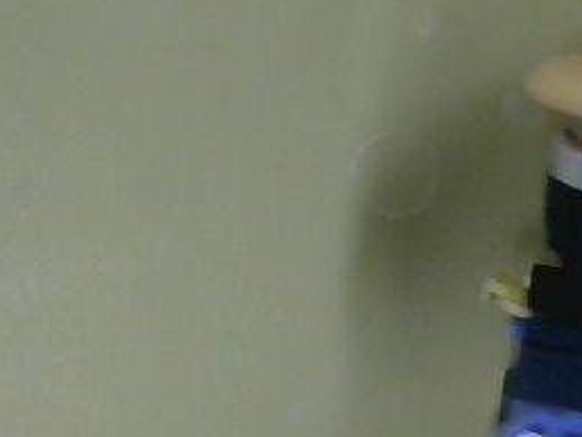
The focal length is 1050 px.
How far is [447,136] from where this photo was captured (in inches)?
7.37

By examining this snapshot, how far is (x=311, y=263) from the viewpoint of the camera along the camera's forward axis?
0.641 feet

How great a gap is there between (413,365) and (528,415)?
0.036 meters

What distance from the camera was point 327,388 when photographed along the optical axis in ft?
0.666

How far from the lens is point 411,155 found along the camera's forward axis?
188mm

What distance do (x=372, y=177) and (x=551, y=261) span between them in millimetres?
37

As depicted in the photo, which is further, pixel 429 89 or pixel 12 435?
pixel 12 435

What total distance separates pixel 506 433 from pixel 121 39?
0.092 meters

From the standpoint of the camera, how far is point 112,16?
18.2cm

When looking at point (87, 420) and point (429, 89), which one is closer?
point (429, 89)

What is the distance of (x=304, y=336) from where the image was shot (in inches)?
7.87

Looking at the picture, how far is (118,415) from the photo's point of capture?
8.11 inches

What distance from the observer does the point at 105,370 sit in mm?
203

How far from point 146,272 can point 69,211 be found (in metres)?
0.018

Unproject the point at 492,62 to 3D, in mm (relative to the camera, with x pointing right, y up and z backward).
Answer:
(36, 27, -183)

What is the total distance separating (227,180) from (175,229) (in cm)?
1.3

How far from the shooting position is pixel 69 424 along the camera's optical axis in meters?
0.207

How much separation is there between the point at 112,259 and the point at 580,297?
8.4cm

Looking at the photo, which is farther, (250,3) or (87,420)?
(87,420)

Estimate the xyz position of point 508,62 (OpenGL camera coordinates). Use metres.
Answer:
(0.038, 0.027, -0.183)

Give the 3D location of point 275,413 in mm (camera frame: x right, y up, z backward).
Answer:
(-3, -37, -205)
